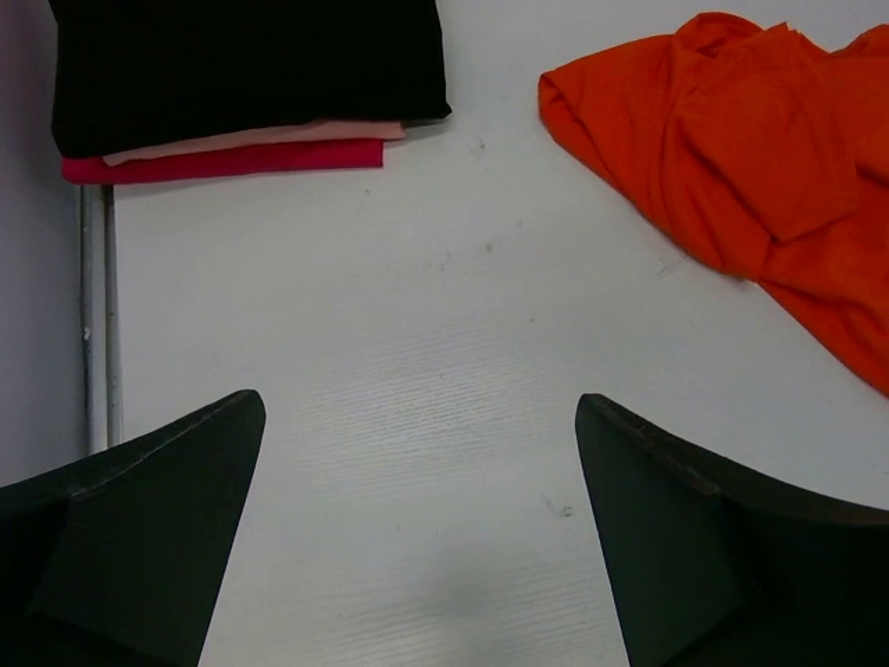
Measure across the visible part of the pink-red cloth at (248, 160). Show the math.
Physical size ≈ 23.5 cm
Endpoints: (63, 173), (383, 151)
Size in the image = √((383 − 63)² + (173 − 151)²) = 321 px
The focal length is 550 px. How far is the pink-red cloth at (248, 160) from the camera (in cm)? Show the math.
Depth = focal length × physical size ÷ size in the image = 550 × 23.5 ÷ 321 = 40.3 cm
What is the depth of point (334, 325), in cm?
38.6
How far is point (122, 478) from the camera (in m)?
0.085
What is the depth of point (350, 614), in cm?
33.9
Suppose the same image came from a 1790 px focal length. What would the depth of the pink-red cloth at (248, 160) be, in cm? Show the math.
Depth = focal length × physical size ÷ size in the image = 1790 × 23.5 ÷ 321 = 131.0 cm
